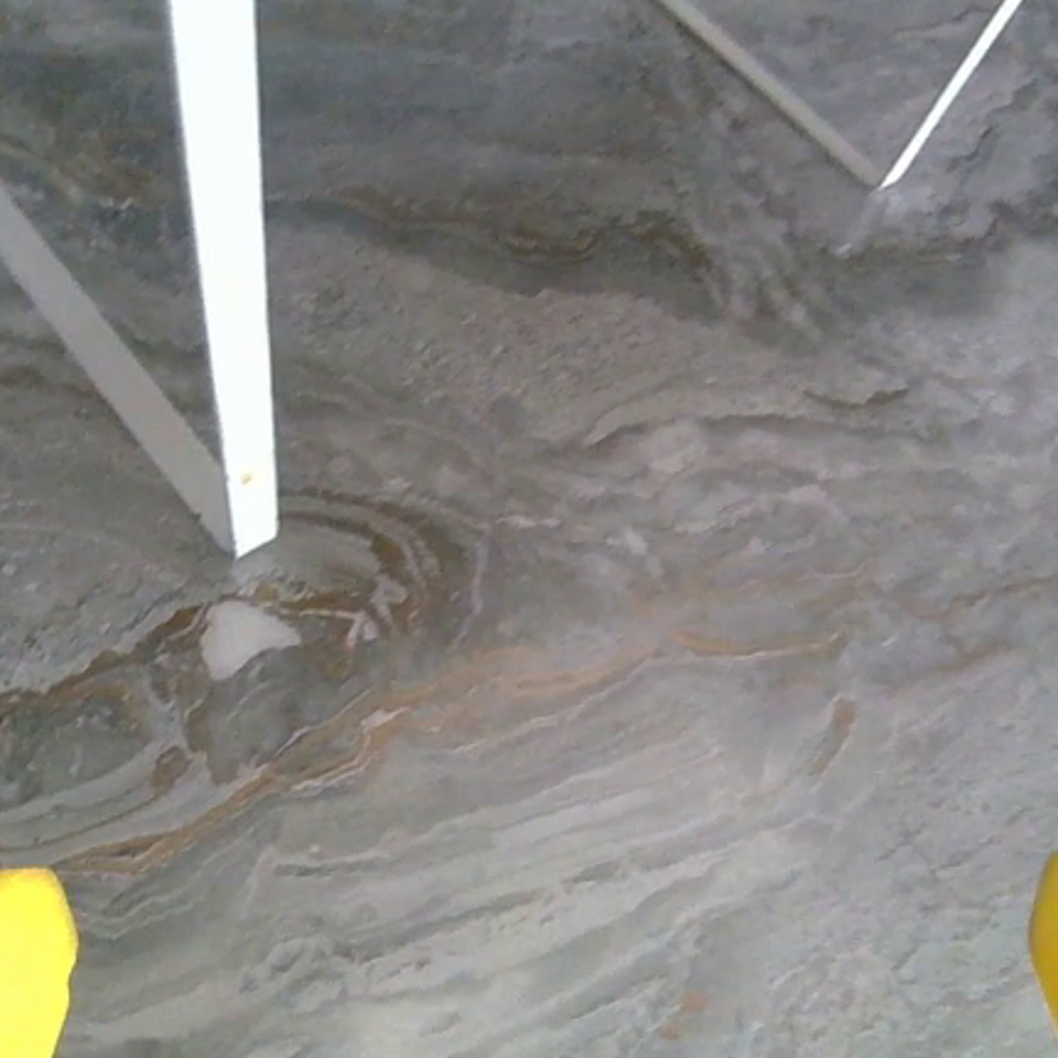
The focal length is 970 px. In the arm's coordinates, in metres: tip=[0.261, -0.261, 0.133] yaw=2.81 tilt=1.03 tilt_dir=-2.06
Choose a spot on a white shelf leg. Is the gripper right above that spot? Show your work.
White shelf leg: pixel (227, 256)
Where the gripper would land: (395, 1038)
Gap right in the picture ≈ -0.046 m
Gap up in the picture ≈ 0.100 m
Picture right, in the arm's axes = (cos(yaw), sin(yaw)) = (cos(2.81), sin(2.81)) = (-0.946, 0.326)
Picture up, in the arm's axes = (-sin(yaw), cos(yaw)) = (-0.326, -0.946)
Move = gap right · picture right + gap up · picture up = -0.046 · (-0.946, 0.326) + 0.100 · (-0.326, -0.946) = (0.011, -0.110) m
Target = tip + move = (0.261, -0.261) + (0.011, -0.110) = (0.272, -0.371) m
Length of the move = √(0.011² + (-0.110)²) = 0.111 m
Lined up (within 0.02 m)? 0.111 ≥ 0.02, so no
